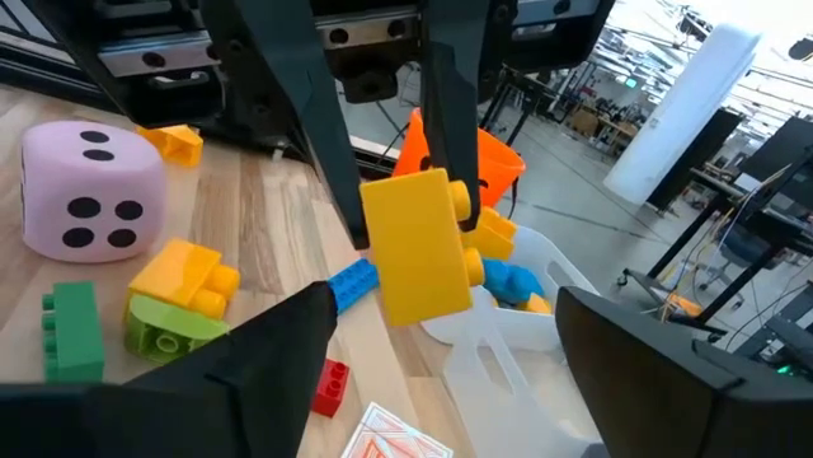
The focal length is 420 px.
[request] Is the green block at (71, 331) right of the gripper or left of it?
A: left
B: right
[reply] A
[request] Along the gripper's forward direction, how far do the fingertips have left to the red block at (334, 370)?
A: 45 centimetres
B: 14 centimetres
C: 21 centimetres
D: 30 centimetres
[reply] B
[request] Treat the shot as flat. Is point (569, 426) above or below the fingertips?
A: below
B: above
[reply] A
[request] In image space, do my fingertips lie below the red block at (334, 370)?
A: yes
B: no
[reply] B
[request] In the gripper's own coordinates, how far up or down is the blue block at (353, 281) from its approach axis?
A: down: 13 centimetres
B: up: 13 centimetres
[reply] A
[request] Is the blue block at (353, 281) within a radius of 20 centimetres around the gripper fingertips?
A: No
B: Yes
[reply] A
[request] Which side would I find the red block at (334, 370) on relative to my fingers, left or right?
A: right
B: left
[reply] B
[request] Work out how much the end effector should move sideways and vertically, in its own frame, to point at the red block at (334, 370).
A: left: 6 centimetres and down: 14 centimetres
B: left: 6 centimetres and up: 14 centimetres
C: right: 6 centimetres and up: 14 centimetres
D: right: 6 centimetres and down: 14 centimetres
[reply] A
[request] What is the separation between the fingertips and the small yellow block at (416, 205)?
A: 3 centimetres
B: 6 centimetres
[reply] A
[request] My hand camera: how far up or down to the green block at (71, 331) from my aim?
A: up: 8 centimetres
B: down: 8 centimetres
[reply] B
